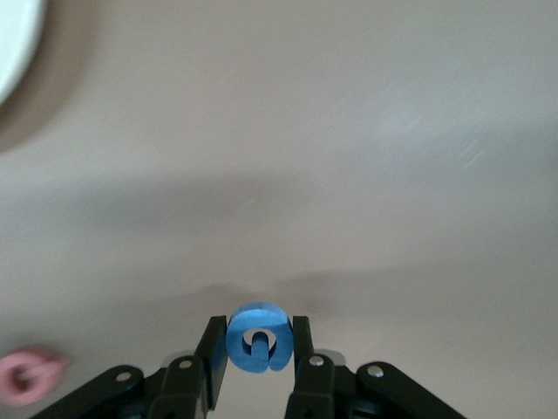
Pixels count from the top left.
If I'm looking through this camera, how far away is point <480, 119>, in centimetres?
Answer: I'd estimate 19.1 centimetres.
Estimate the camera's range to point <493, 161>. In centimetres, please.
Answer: 19.3 centimetres or so.
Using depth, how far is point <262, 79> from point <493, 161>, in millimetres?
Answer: My estimate is 141 millimetres.
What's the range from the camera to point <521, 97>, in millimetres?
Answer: Roughly 189 millimetres.
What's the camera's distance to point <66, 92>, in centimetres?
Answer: About 18.9 centimetres.
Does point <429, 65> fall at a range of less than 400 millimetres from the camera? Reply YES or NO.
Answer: YES
